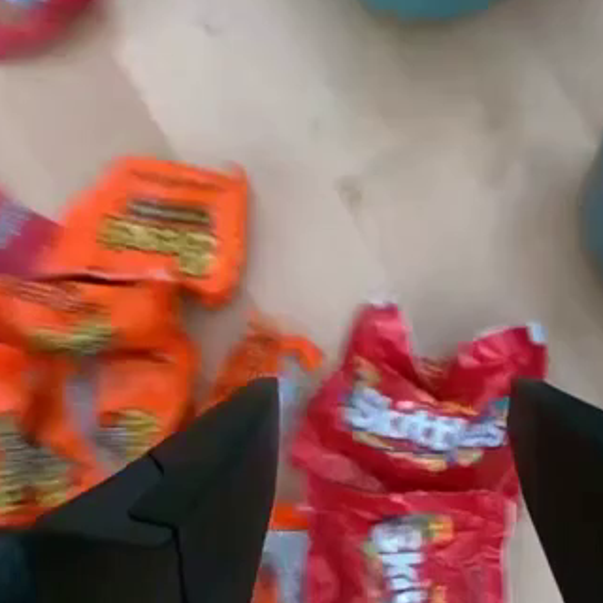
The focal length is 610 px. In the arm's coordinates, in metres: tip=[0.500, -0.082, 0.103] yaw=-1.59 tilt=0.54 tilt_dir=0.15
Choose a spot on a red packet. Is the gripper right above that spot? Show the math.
Red packet: pixel (406, 549)
Spot straight below the gripper: (401, 396)
Gap right in the image ≈ 0.002 m
Gap up in the image ≈ -0.049 m
Image right, in the arm's axes = (cos(yaw), sin(yaw)) = (cos(-1.59), sin(-1.59)) = (-0.019, -1.000)
Image up, in the arm's axes = (-sin(yaw), cos(yaw)) = (1.000, -0.019)
Move = gap right · image right + gap up · image up = 0.002 · (-0.019, -1.000) + (-0.049) · (1.000, -0.019) = (-0.049, -0.001) m
Target = tip + move = (0.500, -0.082) + (-0.049, -0.001) = (0.451, -0.083) m
Length of the move = √((-0.049)² + (-0.001)²) = 0.049 m
Lined up (within 0.02 m)? 0.049 ≥ 0.02, so no
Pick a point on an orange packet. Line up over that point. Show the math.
Orange packet: pixel (159, 215)
Spot straight below the gripper: (401, 396)
Gap right in the image ≈ -0.085 m
Gap up in the image ≈ 0.062 m
Image right, in the arm's axes = (cos(yaw), sin(yaw)) = (cos(-1.59), sin(-1.59)) = (-0.019, -1.000)
Image up, in the arm's axes = (-sin(yaw), cos(yaw)) = (1.000, -0.019)
Move = gap right · image right + gap up · image up = -0.085 · (-0.019, -1.000) + 0.062 · (1.000, -0.019) = (0.064, 0.084) m
Target = tip + move = (0.500, -0.082) + (0.064, 0.084) = (0.564, 0.002) m
Length of the move = √(0.064² + 0.084²) = 0.106 m
Lined up already (within 0.02 m)? 0.106 ≥ 0.02, so no
